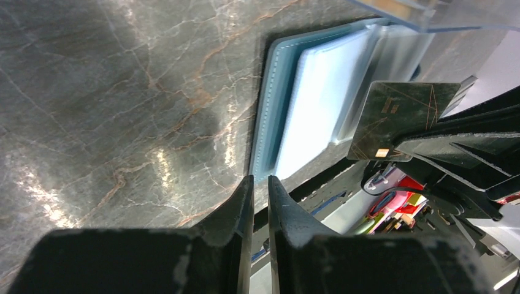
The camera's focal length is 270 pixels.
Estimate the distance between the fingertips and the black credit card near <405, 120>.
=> 122 millimetres
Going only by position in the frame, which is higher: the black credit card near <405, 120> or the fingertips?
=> the black credit card near <405, 120>
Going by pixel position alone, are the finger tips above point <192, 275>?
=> yes
